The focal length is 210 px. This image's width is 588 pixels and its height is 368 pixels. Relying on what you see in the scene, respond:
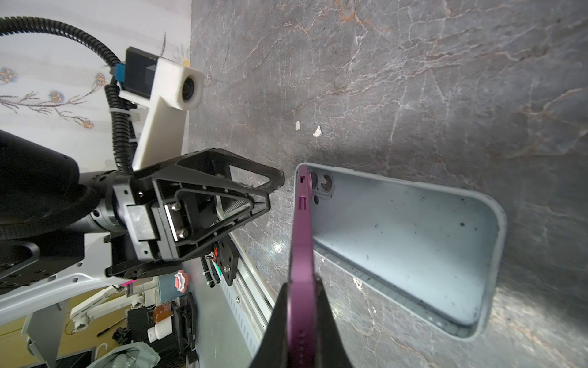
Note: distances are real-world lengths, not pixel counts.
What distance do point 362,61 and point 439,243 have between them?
0.407 ft

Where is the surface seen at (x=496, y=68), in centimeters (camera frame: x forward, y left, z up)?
(9.8, -9.2, 4.8)

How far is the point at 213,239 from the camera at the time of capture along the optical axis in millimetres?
165

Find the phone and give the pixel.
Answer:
(300, 235)

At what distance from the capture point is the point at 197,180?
155 mm

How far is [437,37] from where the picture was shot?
0.116 m

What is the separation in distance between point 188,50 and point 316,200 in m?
0.566

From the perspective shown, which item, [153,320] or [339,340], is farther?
[153,320]

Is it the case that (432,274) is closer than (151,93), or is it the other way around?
(432,274)

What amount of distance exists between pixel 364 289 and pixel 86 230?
25.1cm

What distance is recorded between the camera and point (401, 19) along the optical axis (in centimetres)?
13.0

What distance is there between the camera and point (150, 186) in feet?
0.516

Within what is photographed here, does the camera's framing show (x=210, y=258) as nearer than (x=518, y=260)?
No

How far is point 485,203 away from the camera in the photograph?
104 mm

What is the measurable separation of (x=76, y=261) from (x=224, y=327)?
0.303 meters

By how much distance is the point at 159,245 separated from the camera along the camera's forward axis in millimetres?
160

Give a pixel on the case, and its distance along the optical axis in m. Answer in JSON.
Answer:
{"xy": [407, 229], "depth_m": 0.134}

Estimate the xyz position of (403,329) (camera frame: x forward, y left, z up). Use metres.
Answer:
(0.141, -0.069, -0.097)

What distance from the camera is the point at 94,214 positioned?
182 millimetres
